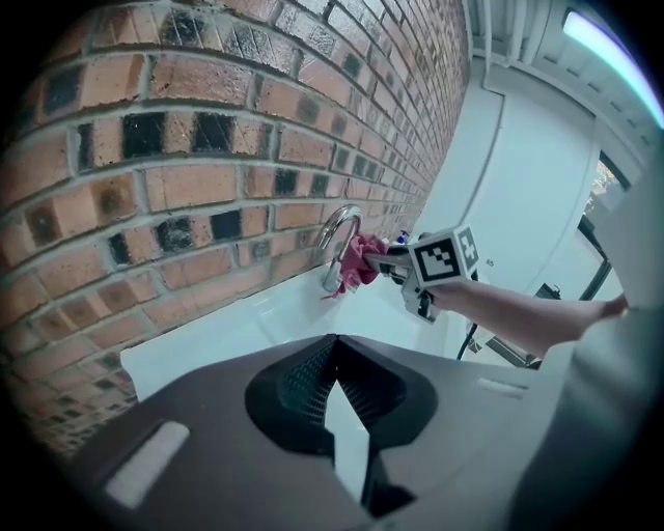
1. Work out whether the point at 438,163 or the point at 285,123 is the more distant one. Answer in a sentence.
Given the point at 438,163 and the point at 285,123, the farther one from the lens is the point at 438,163.
2. distance camera the point at 267,172
Answer in a sentence.
From where the picture was taken, the point at 267,172 is about 196 mm away.
3. Roughly how far is the point at 285,123 from the point at 288,358 in the actual scene? Answer in a sentence.
The 3D distance between the point at 285,123 and the point at 288,358 comes to 263 mm.
4. Which is closest to the camera between the point at 380,121 and the point at 288,358? Answer in a sentence.
Of the point at 380,121 and the point at 288,358, the one in front from the camera's view is the point at 288,358.
5. The point at 448,216 — depth? Answer in a sentence.
The picture puts the point at 448,216 at a depth of 1183 mm.
6. What's the camera depth reading for the point at 424,146? Answer in a sentence.
The point at 424,146 appears at a camera distance of 572 mm.
7. Report the point-to-point distance between the point at 380,121 and the point at 267,172. Answer in a sentence.
The direct distance between the point at 380,121 and the point at 267,172 works out to 308 mm.
8. Calculate the distance from the point at 448,216 to the point at 424,146. Answer in a sentence.
In the real scene, the point at 448,216 and the point at 424,146 are separated by 864 mm, point to point.
